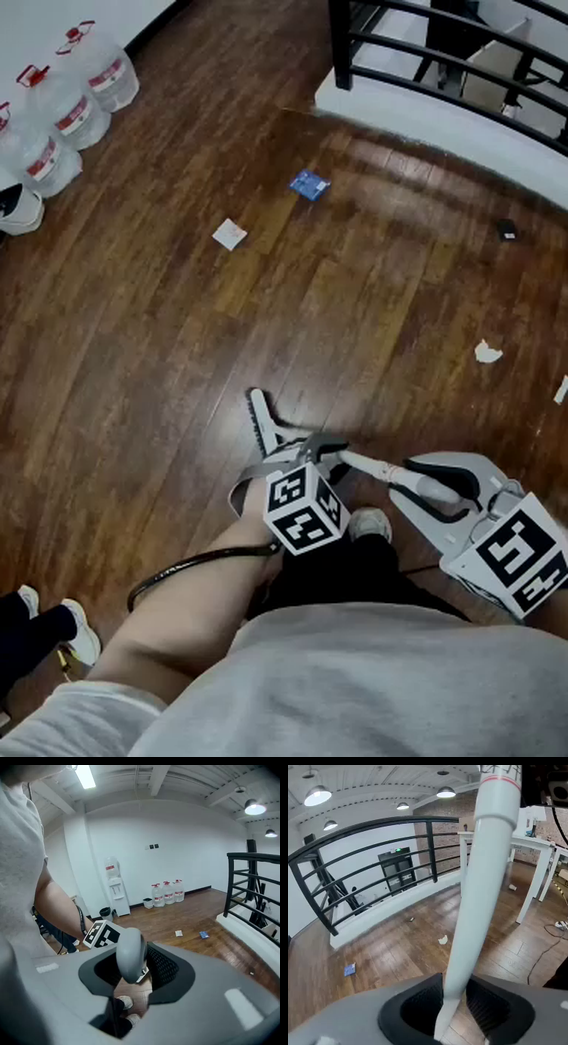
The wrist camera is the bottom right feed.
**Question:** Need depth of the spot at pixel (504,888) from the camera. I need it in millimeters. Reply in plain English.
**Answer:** From the viewpoint of this photo, the spot at pixel (504,888) is 1447 mm away.

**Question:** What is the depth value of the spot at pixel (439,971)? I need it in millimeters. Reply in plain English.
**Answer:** Relative to the camera, the spot at pixel (439,971) sits at a depth of 652 mm.

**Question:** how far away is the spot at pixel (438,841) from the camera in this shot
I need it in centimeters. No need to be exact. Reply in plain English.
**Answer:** Along the camera's viewing axis, the spot at pixel (438,841) is 505 cm out.

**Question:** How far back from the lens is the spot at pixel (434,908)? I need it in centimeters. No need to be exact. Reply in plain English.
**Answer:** In camera coordinates, the spot at pixel (434,908) has a depth of 127 cm.

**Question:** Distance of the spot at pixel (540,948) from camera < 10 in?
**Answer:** nope

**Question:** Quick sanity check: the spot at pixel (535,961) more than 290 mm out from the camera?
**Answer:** yep

